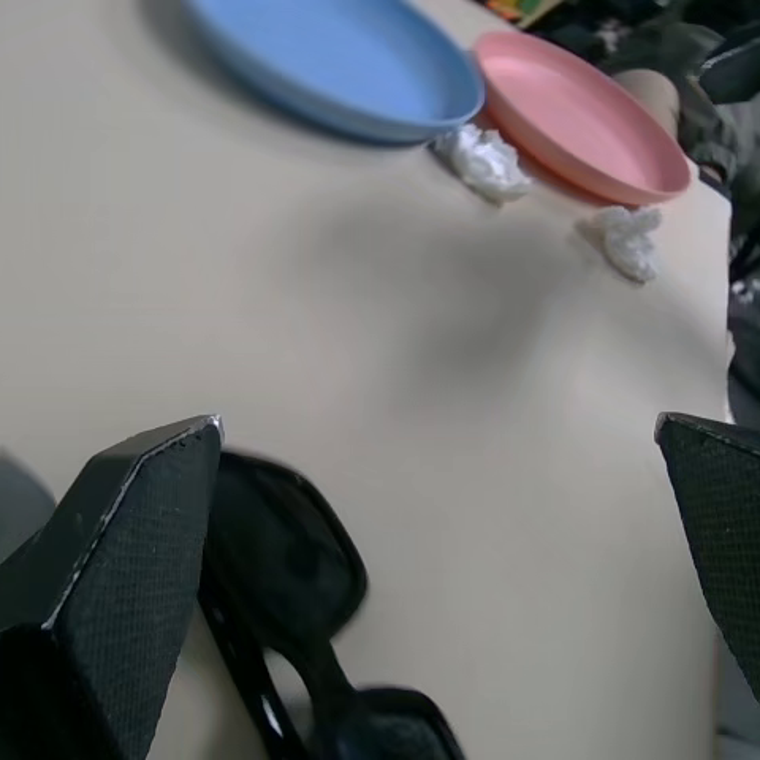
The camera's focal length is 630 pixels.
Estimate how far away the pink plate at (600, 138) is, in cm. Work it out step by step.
Physical size ≈ 18.8 cm
Edge pixels: (475, 49), (679, 194)
Size in the image = √((679 − 475)² + (194 − 49)²) = 250 px
Depth = focal length × physical size ÷ size in the image = 630 × 18.8 ÷ 250 = 47.4 cm
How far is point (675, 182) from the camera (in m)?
0.479
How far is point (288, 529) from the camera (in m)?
0.173
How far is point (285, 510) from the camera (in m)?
0.177
